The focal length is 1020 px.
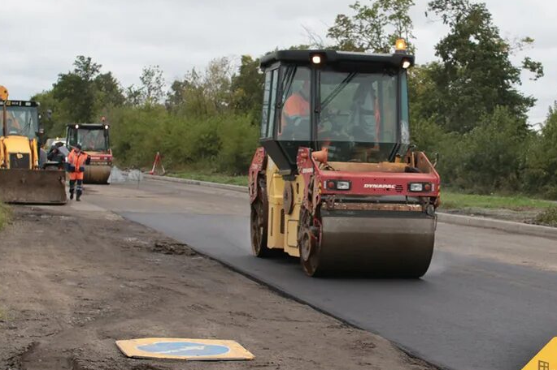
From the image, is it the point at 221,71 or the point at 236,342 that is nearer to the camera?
the point at 236,342

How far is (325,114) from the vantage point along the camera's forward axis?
13443 millimetres

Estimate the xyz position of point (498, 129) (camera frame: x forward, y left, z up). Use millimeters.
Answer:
(36733, -7964, 2018)

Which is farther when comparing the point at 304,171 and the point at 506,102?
the point at 506,102

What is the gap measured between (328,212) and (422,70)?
47.6m

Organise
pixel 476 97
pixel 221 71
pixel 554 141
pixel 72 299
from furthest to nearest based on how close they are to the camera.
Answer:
1. pixel 221 71
2. pixel 476 97
3. pixel 554 141
4. pixel 72 299

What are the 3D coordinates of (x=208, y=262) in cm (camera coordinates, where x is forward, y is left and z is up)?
(1422, 97, -107)

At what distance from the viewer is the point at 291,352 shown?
778 centimetres

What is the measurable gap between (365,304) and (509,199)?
21273 mm

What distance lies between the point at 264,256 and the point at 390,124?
294 cm

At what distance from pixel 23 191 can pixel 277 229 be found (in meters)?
13.7

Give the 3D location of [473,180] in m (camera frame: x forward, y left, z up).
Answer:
(36.63, -7.04, 0.16)

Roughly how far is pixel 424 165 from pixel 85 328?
5651 millimetres

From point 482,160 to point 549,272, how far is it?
22.7m

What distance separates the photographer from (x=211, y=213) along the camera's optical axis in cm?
2483

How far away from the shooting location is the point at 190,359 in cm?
732

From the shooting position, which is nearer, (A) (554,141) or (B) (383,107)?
(B) (383,107)

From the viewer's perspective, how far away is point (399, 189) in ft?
39.4

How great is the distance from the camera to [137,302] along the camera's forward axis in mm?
10208

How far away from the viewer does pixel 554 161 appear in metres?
32.2

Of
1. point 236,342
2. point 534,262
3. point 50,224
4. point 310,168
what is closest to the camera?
point 236,342

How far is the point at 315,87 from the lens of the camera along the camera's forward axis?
13.4 meters
